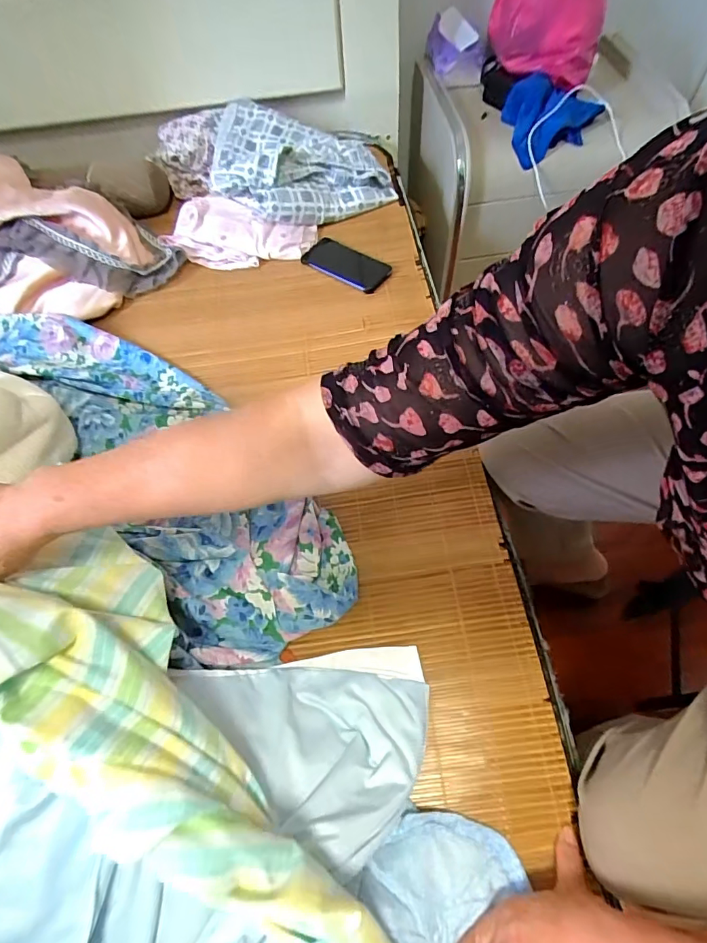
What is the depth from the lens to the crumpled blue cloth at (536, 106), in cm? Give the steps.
Opposite edges: (512, 149), (603, 106)
True size parallel to the image plane ≈ 21.0 cm
Apparent size = √((603 - 512)² + (149 - 106)²) = 101 px
Focal length ≈ 460 px
Distance = focal length × true size / apparent size = 460 × 21.0 / 101 = 95.6 cm
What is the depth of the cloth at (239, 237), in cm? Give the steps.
Opposite edges: (176, 219), (301, 258)
True size parallel to the image plane ≈ 24.7 cm
Apparent size = √((301 - 176)² + (258 - 219)²) = 131 px
Distance = focal length × true size / apparent size = 460 × 24.7 / 131 = 86.7 cm
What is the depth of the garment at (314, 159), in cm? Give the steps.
Opposite edges: (216, 135), (397, 198)
True size parallel to the image plane ≈ 38.3 cm
Apparent size = √((397 - 216)² + (198 - 135)²) = 192 px
Distance = focal length × true size / apparent size = 460 × 38.3 / 192 = 91.8 cm
